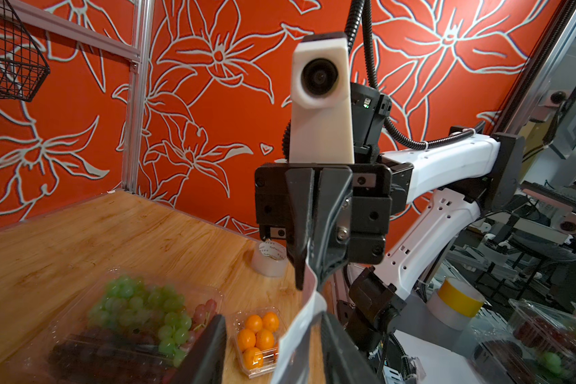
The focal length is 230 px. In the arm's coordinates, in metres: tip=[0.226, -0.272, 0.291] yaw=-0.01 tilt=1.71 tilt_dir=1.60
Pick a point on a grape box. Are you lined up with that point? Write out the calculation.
Grape box: at (125, 333)
Going straight down, the gripper lands: below the picture
Gap right in the picture ≈ -0.137 m
Gap up in the picture ≈ 0.148 m
Picture right, in the arm's axes = (cos(yaw), sin(yaw)) = (cos(-0.01), sin(-0.01)) = (1.000, -0.010)
Picture up, in the arm's axes = (-sin(yaw), cos(yaw)) = (0.010, 1.000)
Move = gap right × picture right + gap up × picture up = -0.137 × (1.000, -0.010) + 0.148 × (0.010, 1.000) = (-0.136, 0.149) m
Goal = tip + move = (0.226, -0.272) + (-0.136, 0.149) = (0.090, -0.123) m
Length of the move = √((-0.136)² + 0.149²) = 0.202 m
Lined up (within 0.02 m)? 0.202 ≥ 0.02, so no
